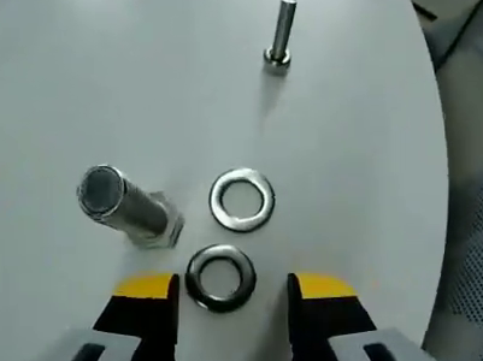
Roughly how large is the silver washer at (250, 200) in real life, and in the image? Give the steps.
True span ≈ 3.7 cm
Edges: (208, 200), (274, 200)
Apparent span = 274 - 208 = 66 px
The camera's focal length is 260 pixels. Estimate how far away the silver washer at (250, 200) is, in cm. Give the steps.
Depth = focal length · true span / apparent span = 260 · 3.7 / 66 = 14.6 cm
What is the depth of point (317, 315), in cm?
7.6
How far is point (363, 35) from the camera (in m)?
0.200
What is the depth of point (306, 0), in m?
0.217
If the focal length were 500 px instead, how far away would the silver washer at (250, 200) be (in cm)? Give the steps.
Depth = focal length · true span / apparent span = 500 · 3.7 / 66 = 28.0 cm
